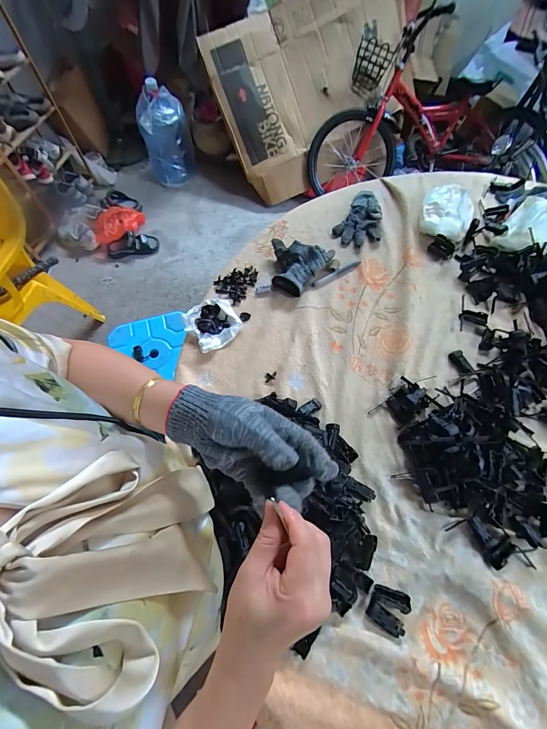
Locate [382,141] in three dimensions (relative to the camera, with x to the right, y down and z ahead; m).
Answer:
(0.657, -1.346, 1.875)

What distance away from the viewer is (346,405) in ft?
1.785

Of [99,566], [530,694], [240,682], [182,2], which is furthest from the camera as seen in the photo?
[182,2]

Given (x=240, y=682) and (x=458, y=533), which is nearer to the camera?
(x=240, y=682)

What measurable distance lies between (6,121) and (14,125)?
3.6 centimetres

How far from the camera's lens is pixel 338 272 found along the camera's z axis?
66.9 centimetres

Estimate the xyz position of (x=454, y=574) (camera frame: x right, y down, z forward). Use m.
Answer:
(0.247, 0.287, 0.426)

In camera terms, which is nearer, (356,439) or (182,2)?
(356,439)

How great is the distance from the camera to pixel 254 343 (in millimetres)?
602

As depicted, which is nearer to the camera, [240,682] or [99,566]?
[99,566]

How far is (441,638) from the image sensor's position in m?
0.408

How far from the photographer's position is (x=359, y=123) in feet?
6.068

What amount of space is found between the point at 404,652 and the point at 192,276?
5.804 ft

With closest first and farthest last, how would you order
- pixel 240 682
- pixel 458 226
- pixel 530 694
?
pixel 240 682 → pixel 530 694 → pixel 458 226

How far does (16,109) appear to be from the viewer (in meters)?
1.698

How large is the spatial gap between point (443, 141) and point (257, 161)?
113.4cm

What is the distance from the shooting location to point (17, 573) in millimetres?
156

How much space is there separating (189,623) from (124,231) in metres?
2.008

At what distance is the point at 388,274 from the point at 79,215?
7.234 feet

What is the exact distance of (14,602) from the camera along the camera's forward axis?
154mm

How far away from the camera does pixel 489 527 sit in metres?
0.451

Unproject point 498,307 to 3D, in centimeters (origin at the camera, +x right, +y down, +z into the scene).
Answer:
(45.3, -11.5, 62.7)

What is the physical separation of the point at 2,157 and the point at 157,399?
211.1 cm
